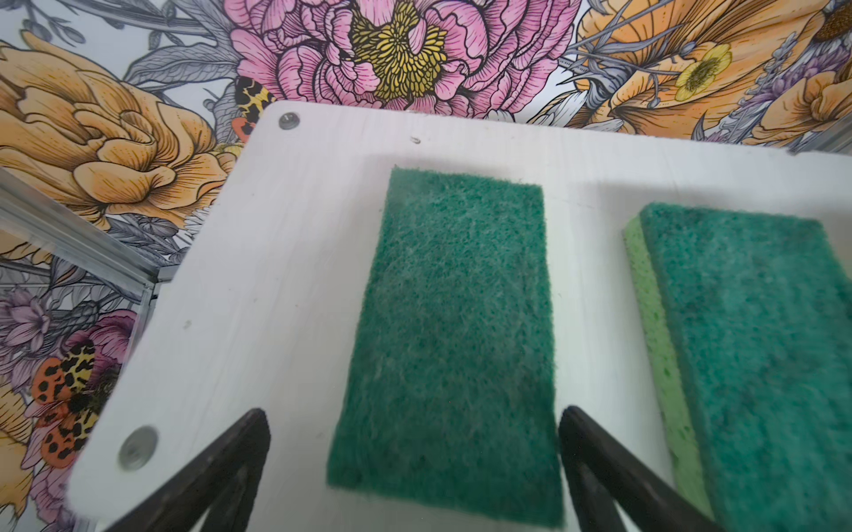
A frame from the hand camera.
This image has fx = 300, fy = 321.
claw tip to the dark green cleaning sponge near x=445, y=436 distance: 11 mm.
